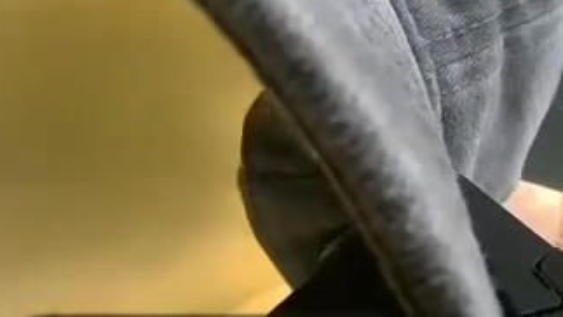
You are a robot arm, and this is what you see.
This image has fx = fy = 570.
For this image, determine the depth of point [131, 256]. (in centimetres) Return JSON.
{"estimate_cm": 22.2}
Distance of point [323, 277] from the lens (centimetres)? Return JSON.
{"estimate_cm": 6.7}
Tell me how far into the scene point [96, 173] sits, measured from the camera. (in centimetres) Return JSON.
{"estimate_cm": 20.6}
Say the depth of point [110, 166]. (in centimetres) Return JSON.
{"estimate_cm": 21.0}
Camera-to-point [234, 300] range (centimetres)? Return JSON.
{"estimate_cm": 26.3}
